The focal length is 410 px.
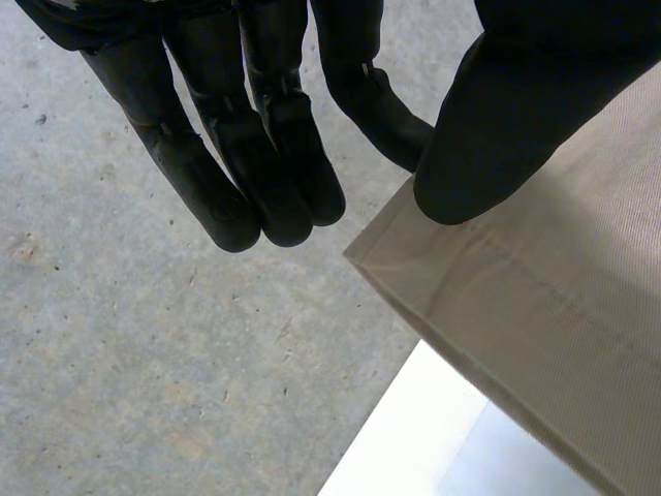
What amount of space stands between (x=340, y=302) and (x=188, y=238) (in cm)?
19.1

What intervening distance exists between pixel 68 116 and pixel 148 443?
1.189 ft

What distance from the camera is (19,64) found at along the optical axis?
0.428 m

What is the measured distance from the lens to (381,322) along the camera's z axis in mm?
500

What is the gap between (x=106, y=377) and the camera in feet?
1.386

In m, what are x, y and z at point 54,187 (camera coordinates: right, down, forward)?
(-0.294, -0.068, 0.426)

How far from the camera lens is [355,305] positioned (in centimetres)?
49.4

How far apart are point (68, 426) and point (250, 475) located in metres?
0.196

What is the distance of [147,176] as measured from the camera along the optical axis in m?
0.450

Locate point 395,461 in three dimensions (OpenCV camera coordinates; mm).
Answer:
(60, 198, 380)

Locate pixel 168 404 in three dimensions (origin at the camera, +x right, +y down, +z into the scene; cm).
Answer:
(-17.5, 16.5, 43.4)

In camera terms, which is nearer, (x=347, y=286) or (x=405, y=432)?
(x=405, y=432)

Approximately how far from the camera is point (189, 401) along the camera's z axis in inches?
17.31

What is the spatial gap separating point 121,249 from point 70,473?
9.14 inches

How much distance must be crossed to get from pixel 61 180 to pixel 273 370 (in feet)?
1.012

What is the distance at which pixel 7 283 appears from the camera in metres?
0.408

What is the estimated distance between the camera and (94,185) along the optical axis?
1.430 ft

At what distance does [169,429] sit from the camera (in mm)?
433

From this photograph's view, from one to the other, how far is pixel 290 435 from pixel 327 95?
412mm
